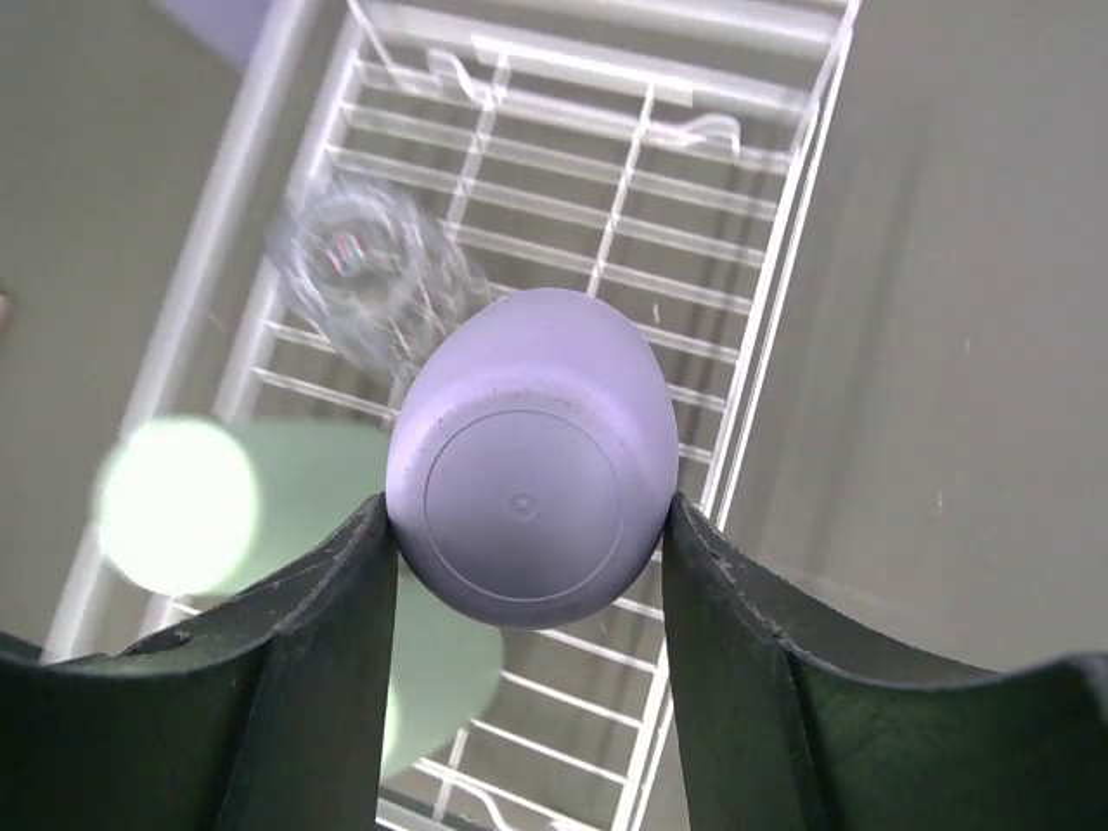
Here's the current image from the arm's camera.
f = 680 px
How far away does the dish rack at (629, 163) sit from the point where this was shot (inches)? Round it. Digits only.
16
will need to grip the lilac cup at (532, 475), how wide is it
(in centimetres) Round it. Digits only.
5
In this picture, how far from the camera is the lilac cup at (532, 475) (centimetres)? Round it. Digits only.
12
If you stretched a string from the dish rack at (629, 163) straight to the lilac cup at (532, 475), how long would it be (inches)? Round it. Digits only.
13
